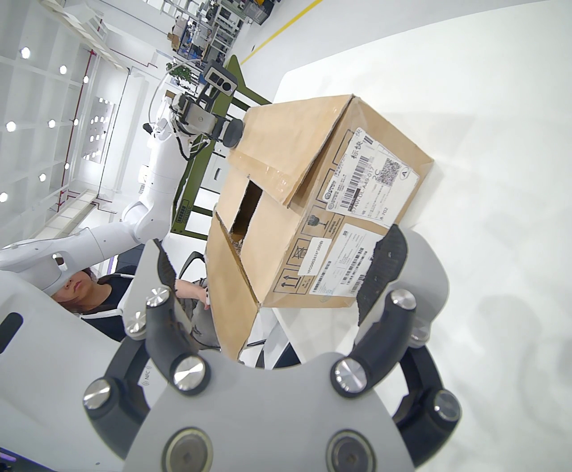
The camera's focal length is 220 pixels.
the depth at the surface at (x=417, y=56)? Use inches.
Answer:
About 12.0 in
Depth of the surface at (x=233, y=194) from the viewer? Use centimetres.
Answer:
About 39.6 cm
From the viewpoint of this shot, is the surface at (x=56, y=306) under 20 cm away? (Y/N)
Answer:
N
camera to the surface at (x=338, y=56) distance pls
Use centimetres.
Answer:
About 49.6 cm
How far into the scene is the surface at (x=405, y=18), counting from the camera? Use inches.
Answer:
About 44.8 in
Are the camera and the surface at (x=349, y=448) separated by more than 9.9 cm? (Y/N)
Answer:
N
